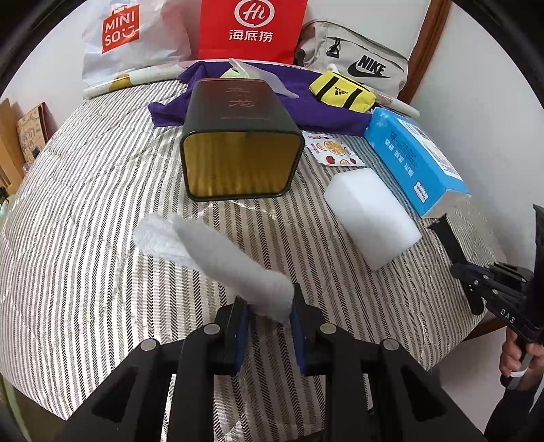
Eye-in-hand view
Where along the depth axis is pixel 236,235, counting from the camera? Tell me briefly.
14.7 cm, roughly.
How far is pixel 314,109 from me, looking through this camera? Tell me briefly.
Around 21.7 cm.
Going by depth from the camera, is pixel 127,269 the nearer one relative to pixel 163,356?
no
For this image, determine the depth of pixel 328,307. Tell me briefly.
Maybe 13.1 cm.
